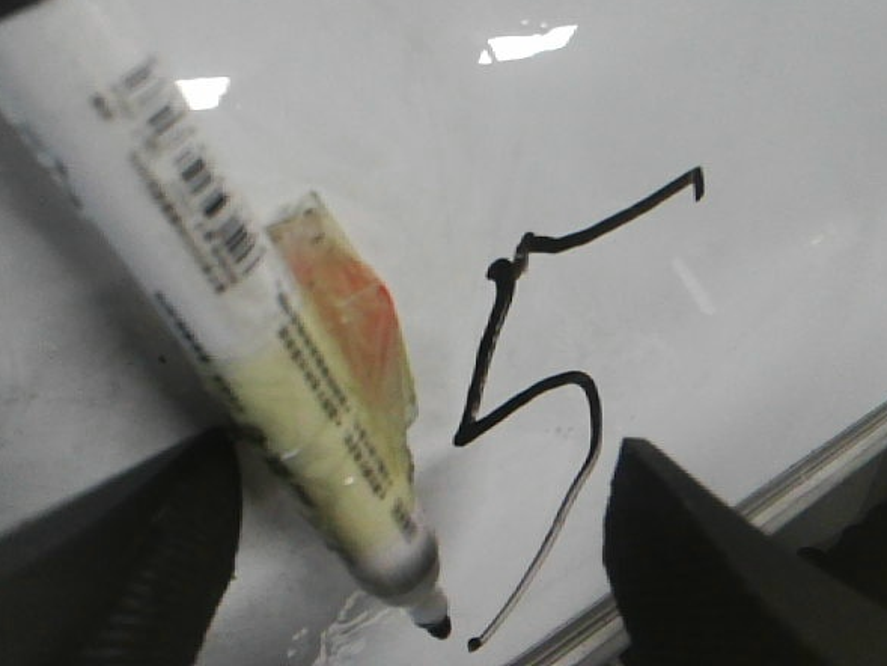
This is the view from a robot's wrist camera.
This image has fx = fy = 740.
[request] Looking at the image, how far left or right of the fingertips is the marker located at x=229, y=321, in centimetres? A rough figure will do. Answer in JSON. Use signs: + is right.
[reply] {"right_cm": -2}
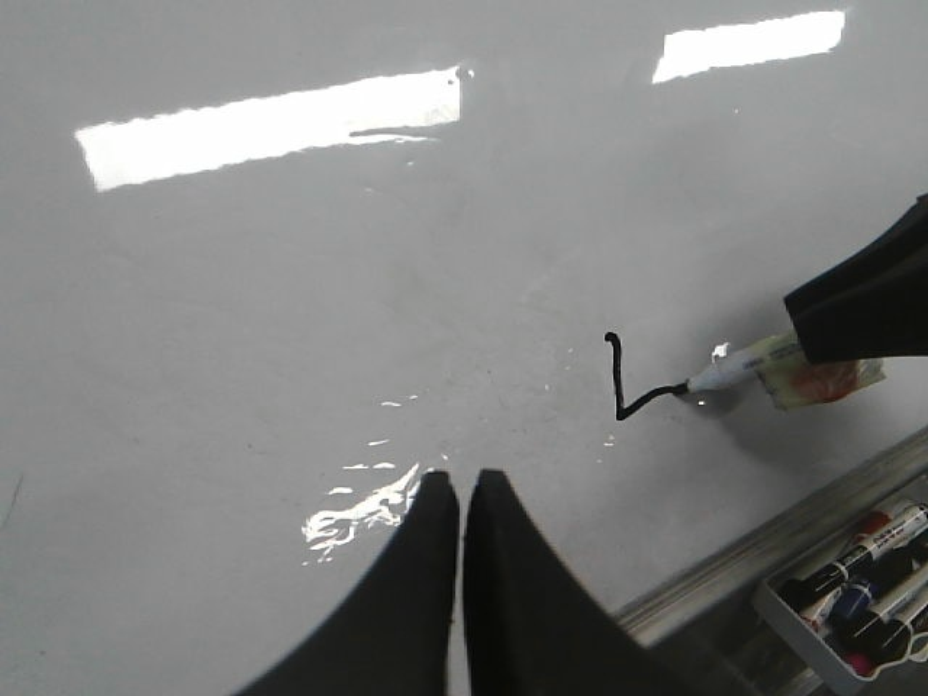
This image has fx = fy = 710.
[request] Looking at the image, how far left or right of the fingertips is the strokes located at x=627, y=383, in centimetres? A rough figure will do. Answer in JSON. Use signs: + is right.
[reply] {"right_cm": 7}
